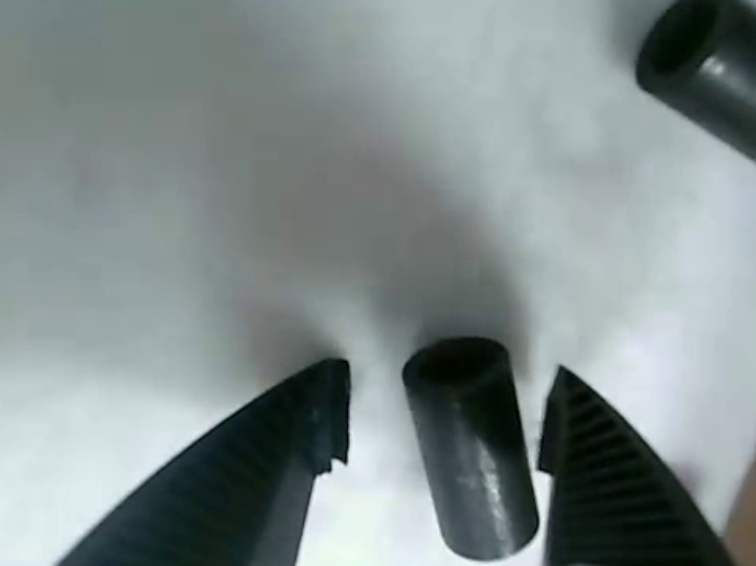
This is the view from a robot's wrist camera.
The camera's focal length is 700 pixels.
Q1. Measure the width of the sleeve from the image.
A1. ~17 mm

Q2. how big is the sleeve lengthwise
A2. ~37 mm

